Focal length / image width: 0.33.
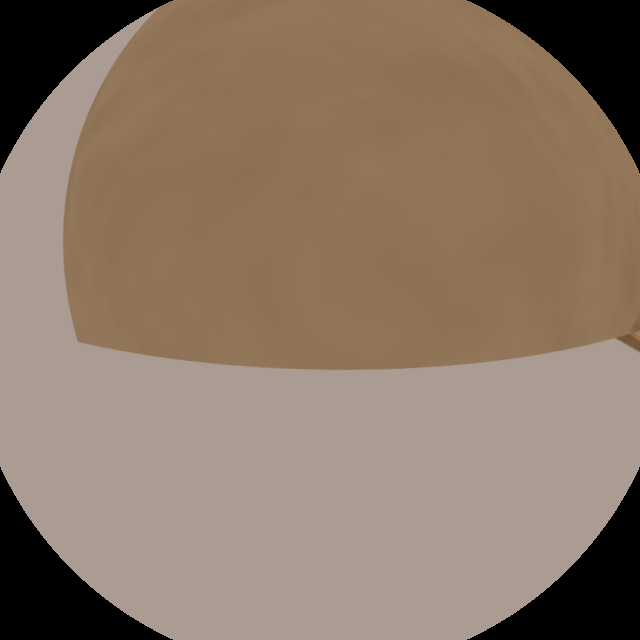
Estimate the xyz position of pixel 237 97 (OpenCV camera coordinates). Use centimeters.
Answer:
(-12.2, -32.8, 17.0)

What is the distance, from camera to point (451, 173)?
0.623ft

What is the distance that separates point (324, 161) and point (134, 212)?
32.3 cm

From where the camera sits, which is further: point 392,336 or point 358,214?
point 392,336

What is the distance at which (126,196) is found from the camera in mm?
220

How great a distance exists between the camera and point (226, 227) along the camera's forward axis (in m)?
0.23

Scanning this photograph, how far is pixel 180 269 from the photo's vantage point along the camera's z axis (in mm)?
255

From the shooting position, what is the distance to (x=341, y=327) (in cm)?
26.2

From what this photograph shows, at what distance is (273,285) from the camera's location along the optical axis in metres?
0.25

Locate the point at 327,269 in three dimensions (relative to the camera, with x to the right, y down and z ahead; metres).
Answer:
(0.009, -0.059, 0.242)

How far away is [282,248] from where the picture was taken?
23.9cm

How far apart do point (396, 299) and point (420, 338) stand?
0.06 metres

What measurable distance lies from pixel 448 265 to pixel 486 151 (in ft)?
0.66

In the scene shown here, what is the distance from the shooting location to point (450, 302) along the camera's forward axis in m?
0.24

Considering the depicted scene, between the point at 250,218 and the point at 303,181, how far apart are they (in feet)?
0.26

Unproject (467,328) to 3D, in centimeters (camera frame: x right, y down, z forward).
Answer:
(20.7, 1.2, 24.9)

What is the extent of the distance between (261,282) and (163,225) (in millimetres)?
190

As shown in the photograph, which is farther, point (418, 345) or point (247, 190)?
point (418, 345)

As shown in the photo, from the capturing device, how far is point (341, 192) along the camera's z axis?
0.21 m

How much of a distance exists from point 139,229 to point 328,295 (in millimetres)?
332

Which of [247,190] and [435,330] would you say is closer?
[247,190]
